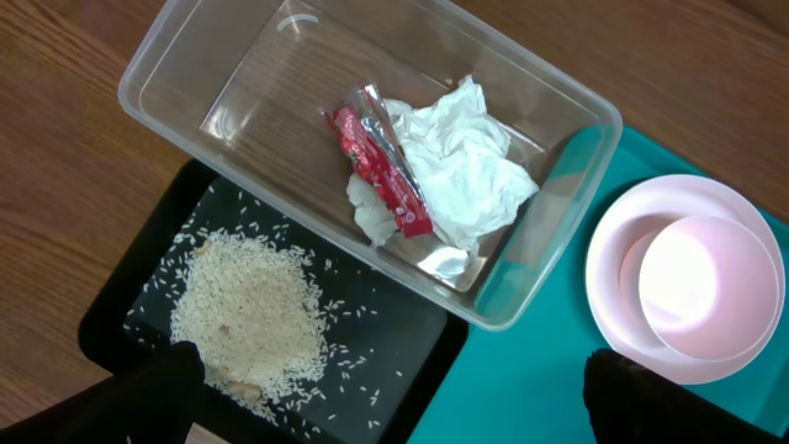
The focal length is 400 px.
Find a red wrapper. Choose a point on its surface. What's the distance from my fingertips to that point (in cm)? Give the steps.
Where the fingertips would meet: pixel (392, 365), depth ≈ 9.5 cm
Red wrapper: pixel (382, 160), depth ≈ 32.3 cm
Ahead = object depth − fingertip depth = 32.3 − 9.5 = 22.8 cm
Right of the fingertips ≈ -1.0 cm
Down from the fingertips ≈ -8.4 cm
Distance = √(ahead² + right² + down²) = √(22.8² + (-1.0)² + (-8.4)²) = 24.3 cm
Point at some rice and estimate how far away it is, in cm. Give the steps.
Pixel: (253, 315)
Opposite edges: (179, 299), (326, 346)
Apparent size = √((326 − 179)² + (346 − 299)²) = 154 px
Actual size ≈ 13.6 cm
Distance from the camera = focal length × actual size / apparent size = 400 × 13.6 / 154 = 35.3 cm
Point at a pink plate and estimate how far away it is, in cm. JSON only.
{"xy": [607, 265], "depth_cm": 36.5}
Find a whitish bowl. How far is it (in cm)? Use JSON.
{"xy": [690, 290], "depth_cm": 37.2}
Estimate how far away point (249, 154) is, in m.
0.366
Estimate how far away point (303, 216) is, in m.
0.284
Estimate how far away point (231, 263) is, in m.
0.355
